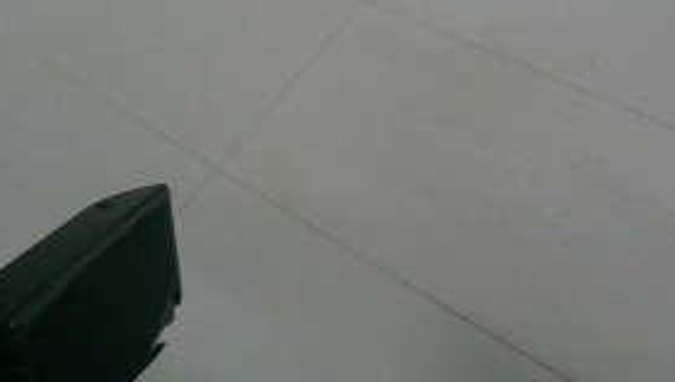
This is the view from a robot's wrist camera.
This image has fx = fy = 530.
depth of the spot at column 182, row 361
Report lengths in metres.
Looks like 0.159 metres.
How far into the scene is the spot at column 610, row 216, counting from the camera (metres)?
Roughly 0.160 metres from the viewpoint.
What is the distance between the camera and the spot at column 39, row 42 (metres)?
About 0.228 metres.
distance camera the spot at column 197, row 49
Report lengths in metres.
Depth: 0.214 metres.
